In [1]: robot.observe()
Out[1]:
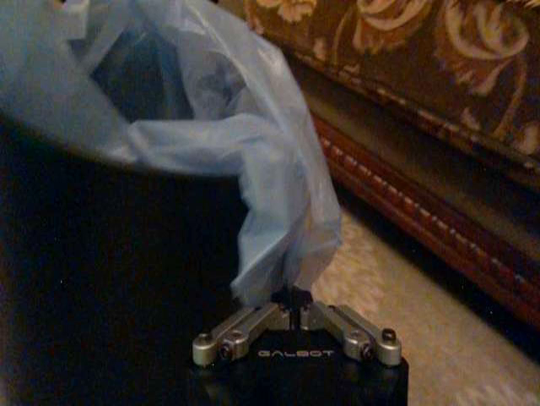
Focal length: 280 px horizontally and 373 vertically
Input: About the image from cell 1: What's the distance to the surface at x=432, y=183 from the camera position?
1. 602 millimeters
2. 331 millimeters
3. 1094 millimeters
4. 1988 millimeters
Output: 1
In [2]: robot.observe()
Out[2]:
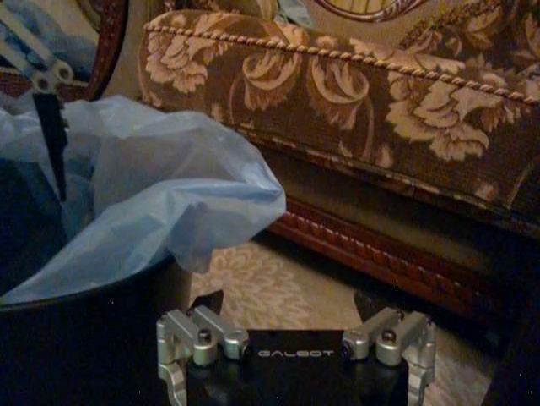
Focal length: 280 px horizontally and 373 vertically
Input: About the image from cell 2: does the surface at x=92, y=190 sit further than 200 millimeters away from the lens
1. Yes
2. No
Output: 1
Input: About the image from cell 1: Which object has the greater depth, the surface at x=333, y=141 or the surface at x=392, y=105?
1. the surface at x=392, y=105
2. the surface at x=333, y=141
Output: 2
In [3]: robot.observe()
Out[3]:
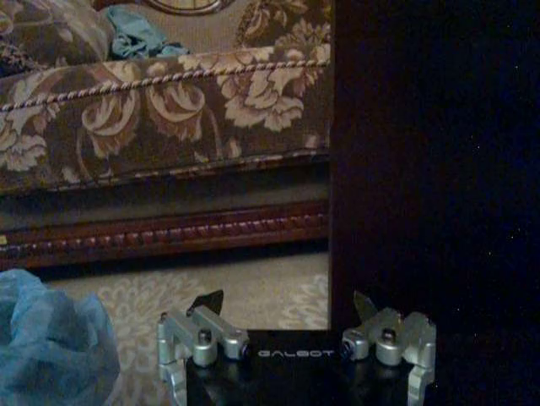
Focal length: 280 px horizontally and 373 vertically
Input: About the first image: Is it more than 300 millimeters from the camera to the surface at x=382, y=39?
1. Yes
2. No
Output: 1
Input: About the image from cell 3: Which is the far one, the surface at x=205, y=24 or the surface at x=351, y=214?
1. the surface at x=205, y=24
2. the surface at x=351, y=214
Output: 1
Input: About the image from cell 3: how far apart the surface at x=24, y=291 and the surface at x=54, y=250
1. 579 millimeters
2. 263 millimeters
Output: 1
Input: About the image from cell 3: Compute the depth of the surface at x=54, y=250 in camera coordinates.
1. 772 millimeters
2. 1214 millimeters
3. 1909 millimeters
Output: 1
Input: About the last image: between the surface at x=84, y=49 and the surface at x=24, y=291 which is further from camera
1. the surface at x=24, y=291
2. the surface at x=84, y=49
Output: 2
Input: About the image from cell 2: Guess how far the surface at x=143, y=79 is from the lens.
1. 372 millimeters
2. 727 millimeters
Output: 2
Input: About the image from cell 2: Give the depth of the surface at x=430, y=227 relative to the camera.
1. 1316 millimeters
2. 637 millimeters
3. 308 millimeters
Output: 2
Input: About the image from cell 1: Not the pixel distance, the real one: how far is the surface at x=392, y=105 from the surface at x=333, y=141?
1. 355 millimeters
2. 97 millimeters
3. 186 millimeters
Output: 3
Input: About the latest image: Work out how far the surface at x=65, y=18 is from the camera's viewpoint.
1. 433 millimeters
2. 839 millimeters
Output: 2
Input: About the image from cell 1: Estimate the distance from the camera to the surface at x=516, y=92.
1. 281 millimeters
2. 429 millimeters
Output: 2
